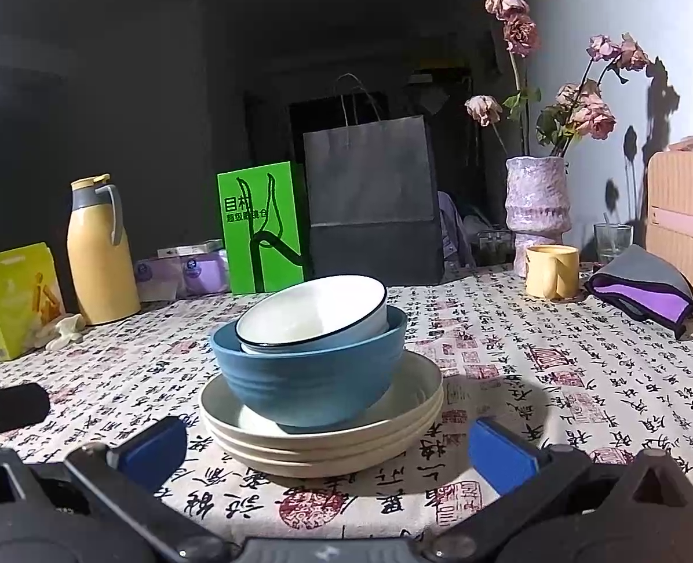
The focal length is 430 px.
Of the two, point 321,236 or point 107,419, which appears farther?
point 321,236

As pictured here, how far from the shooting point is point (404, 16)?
3643 millimetres

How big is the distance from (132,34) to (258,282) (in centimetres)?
324.8

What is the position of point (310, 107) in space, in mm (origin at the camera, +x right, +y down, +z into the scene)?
(-393, -1984, 4619)

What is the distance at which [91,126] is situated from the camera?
118.99 inches

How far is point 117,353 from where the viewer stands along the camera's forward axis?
0.618m

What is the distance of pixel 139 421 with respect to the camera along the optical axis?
38.9 centimetres

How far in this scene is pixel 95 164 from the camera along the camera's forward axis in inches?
121.82

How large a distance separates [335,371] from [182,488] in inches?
5.96

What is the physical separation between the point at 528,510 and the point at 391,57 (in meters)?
4.585

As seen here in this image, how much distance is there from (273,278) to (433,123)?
287.5cm

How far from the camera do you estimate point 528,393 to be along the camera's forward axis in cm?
37.8

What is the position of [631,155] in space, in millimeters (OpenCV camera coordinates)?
(770, -358, 948)

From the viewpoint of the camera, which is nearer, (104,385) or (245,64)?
(104,385)

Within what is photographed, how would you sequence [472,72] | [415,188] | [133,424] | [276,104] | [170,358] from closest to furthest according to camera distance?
1. [133,424]
2. [170,358]
3. [415,188]
4. [472,72]
5. [276,104]

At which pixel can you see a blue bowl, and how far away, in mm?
(310, 376), 266 mm

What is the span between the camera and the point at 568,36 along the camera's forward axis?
1.191 metres

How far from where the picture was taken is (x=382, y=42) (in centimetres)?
395.4

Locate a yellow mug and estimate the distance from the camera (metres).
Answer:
(551, 272), 0.632 metres
